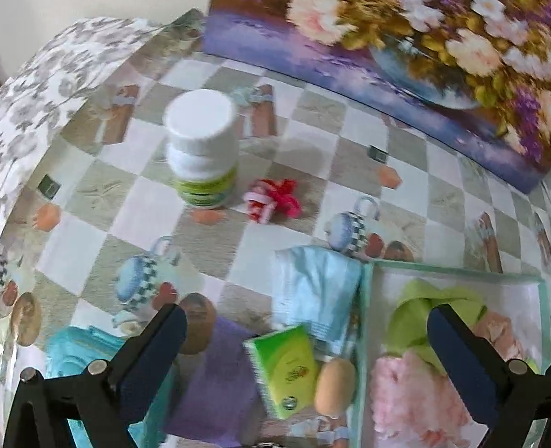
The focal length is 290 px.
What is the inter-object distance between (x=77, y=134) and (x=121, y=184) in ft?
0.307

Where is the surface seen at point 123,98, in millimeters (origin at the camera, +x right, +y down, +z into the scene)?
(-192, -153, 293)

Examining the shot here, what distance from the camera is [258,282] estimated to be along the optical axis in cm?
24.3

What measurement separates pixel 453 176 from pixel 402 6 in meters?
0.235

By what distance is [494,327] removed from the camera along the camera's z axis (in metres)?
0.226

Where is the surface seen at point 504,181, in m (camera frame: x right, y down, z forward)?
(0.381, -0.073, 0.359)

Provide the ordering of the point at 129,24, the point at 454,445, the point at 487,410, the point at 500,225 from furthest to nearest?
the point at 129,24
the point at 500,225
the point at 454,445
the point at 487,410

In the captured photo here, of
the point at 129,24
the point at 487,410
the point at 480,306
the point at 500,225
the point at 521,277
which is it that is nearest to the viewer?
the point at 487,410

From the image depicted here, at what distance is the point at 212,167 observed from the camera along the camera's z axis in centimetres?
20.2

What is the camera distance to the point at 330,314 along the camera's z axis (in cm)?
21.9

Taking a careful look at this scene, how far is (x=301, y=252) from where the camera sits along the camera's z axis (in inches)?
9.64

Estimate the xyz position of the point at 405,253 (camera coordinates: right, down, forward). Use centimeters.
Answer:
(13.4, 3.0, 27.3)

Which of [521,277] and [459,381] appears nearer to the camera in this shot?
[459,381]

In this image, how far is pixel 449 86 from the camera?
0.960 ft

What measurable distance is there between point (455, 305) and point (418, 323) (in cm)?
3.8

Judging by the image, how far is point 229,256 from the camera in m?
0.249

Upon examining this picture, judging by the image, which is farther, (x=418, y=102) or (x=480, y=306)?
(x=418, y=102)

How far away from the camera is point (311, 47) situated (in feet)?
1.039

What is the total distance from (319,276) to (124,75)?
1.106 ft

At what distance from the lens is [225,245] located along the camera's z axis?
0.252 m

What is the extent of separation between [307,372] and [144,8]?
61.2cm

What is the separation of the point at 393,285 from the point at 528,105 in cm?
33.1

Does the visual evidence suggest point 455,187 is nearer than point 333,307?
No
